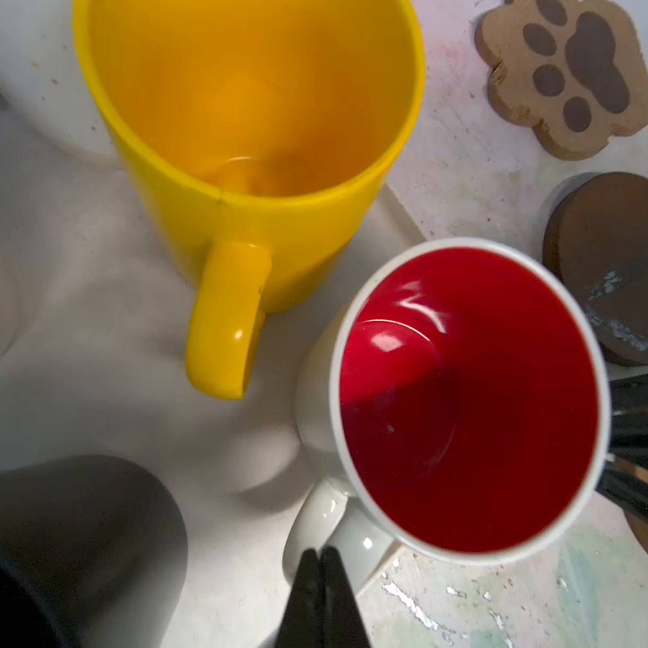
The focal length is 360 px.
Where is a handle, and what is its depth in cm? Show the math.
Location: (225, 327)
Edge pixels: (209, 394), (246, 243)
Size in the image = sqrt((246 - 209)^2 + (394 - 243)^2) = 155 px
True size ≈ 3.8 cm
Depth = focal length * true size / size in the image = 360 * 3.8 / 155 = 8.8 cm
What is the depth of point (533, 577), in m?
0.184
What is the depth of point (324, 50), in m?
0.115
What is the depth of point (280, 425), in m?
0.170
